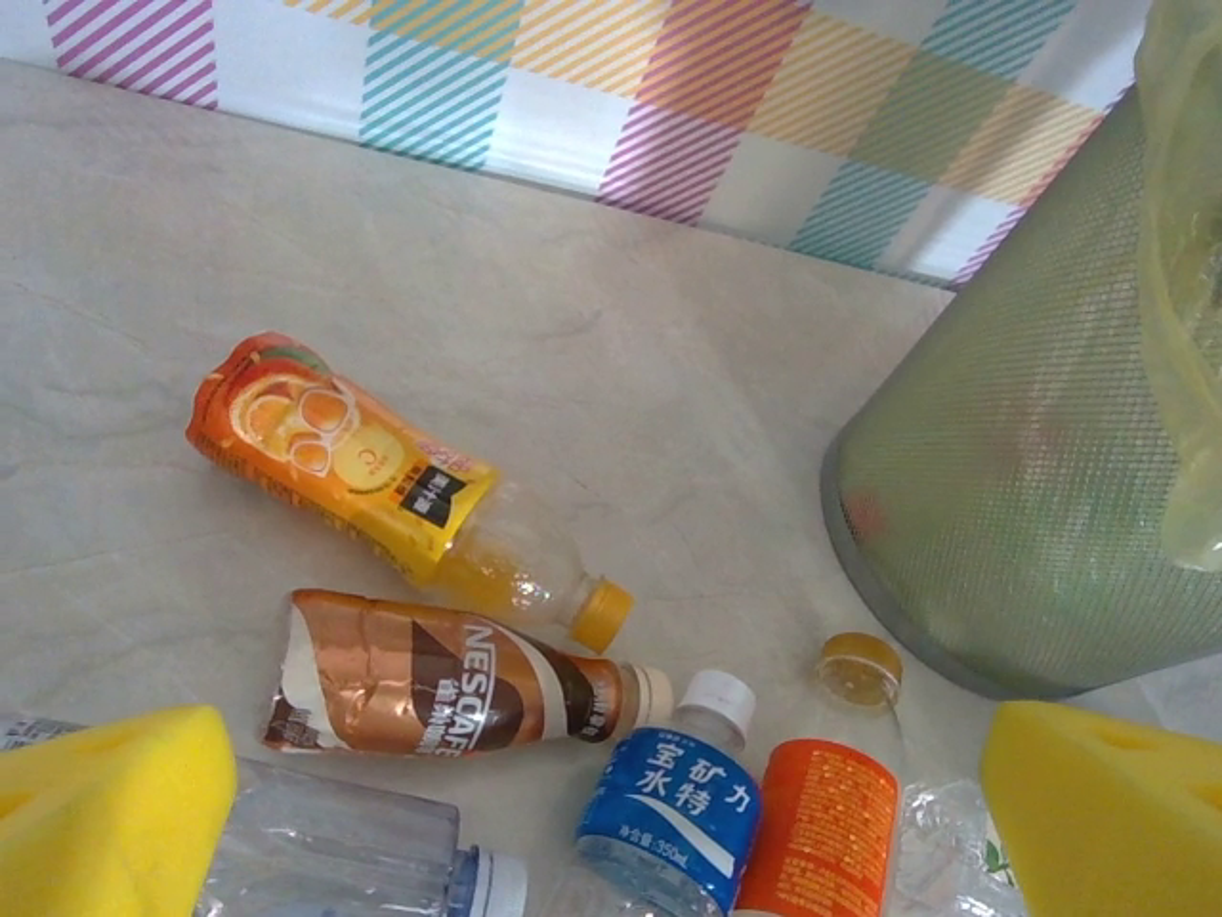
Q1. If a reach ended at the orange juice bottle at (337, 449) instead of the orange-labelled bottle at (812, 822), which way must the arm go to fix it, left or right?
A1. right

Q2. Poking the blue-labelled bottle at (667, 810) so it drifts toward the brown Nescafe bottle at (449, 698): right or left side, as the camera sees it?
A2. right

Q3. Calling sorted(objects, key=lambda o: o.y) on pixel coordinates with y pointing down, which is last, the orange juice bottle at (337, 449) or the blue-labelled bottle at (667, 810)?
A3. the blue-labelled bottle

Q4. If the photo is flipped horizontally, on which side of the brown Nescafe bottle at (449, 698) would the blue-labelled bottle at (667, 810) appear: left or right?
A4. left

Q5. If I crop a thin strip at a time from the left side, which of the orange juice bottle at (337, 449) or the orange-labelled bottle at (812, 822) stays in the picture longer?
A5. the orange-labelled bottle

